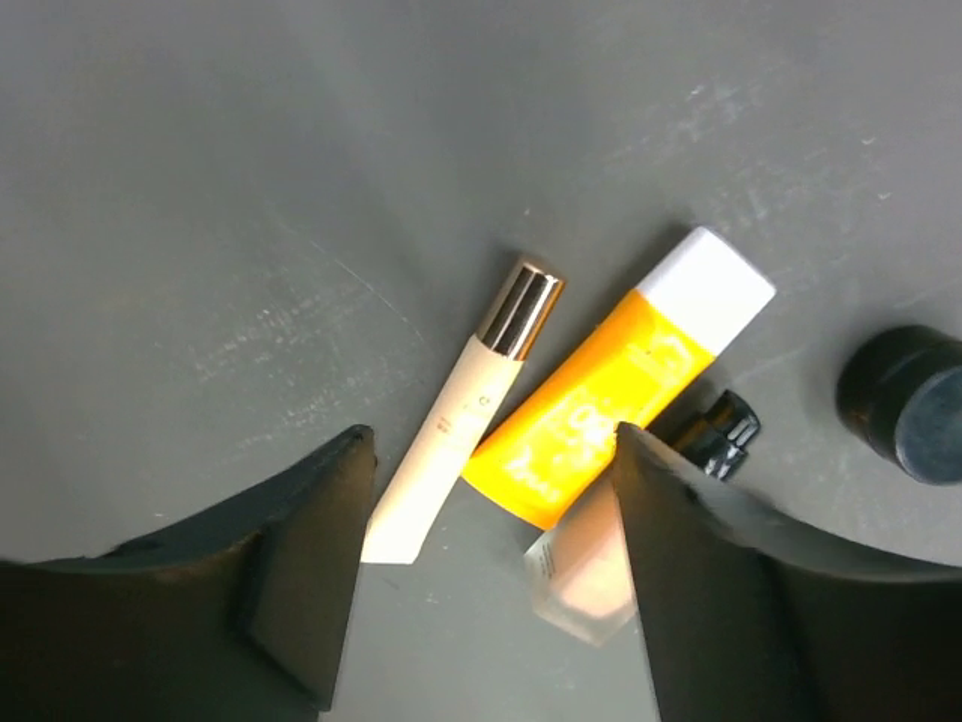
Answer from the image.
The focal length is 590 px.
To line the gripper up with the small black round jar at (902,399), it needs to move 0.130 metres right.
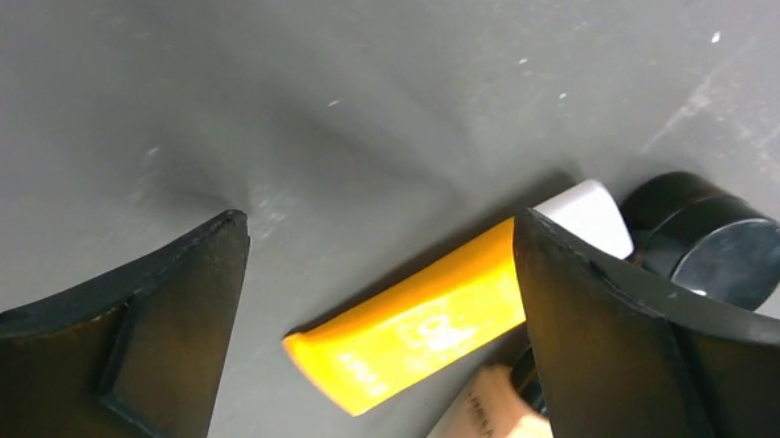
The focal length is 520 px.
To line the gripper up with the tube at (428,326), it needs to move 0.016 metres right.
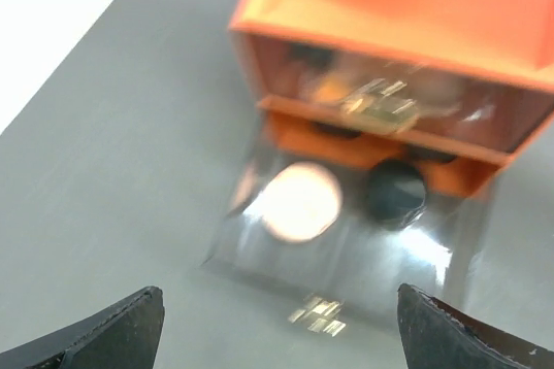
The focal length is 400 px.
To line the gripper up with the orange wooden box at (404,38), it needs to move 0.060 metres right.
